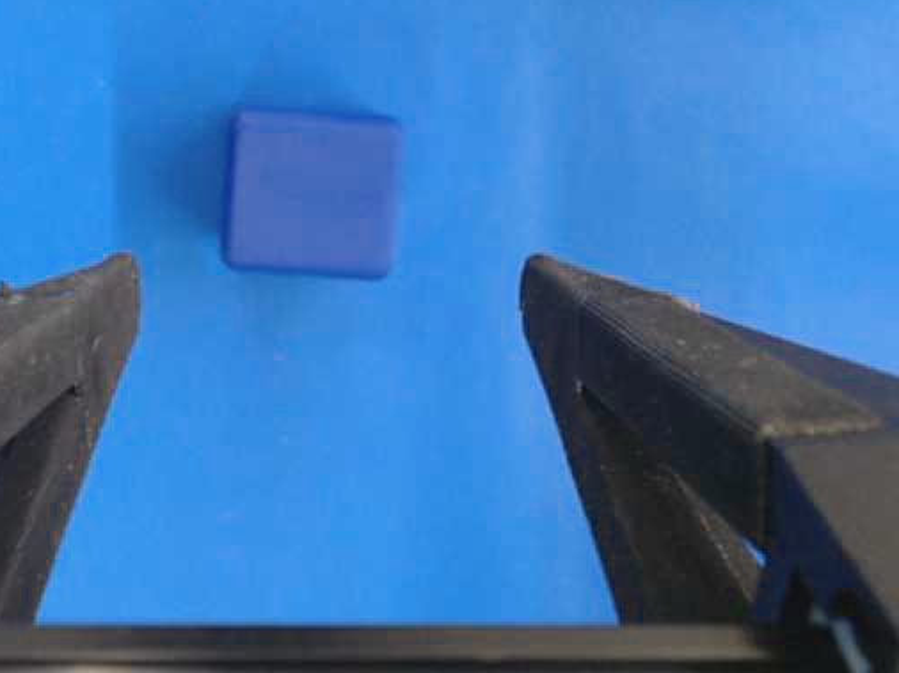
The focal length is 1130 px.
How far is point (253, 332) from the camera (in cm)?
30.7
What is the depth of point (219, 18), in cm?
29.5
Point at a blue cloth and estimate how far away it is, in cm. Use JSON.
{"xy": [651, 36], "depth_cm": 30.4}
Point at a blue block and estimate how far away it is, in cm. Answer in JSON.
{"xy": [311, 194], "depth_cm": 26.3}
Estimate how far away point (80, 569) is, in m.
0.312
